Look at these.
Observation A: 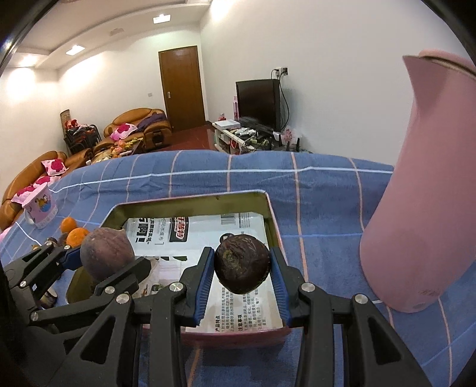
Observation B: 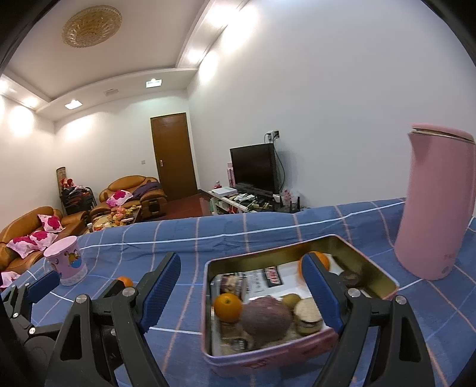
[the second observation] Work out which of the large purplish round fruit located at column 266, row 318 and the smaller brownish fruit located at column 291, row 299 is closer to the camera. the large purplish round fruit
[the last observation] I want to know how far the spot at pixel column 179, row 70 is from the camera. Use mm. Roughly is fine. 2791 mm
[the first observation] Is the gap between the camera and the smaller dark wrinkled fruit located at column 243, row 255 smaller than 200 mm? yes
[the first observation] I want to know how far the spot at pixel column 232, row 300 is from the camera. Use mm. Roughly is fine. 148 mm
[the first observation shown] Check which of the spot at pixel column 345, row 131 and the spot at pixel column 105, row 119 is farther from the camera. the spot at pixel column 105, row 119
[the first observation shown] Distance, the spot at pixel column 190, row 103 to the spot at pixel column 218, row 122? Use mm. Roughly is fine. 2267 mm
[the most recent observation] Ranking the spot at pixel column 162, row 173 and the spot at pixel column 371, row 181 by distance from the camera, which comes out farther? the spot at pixel column 162, row 173
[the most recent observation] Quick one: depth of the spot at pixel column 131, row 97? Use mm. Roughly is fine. 3261 mm
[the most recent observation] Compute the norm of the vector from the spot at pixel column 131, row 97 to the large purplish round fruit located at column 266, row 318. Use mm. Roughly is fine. 4890 mm
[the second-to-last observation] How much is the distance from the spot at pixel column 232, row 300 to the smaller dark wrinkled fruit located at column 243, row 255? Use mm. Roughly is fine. 69 mm
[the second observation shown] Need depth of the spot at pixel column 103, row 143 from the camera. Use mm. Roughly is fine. 3168 mm
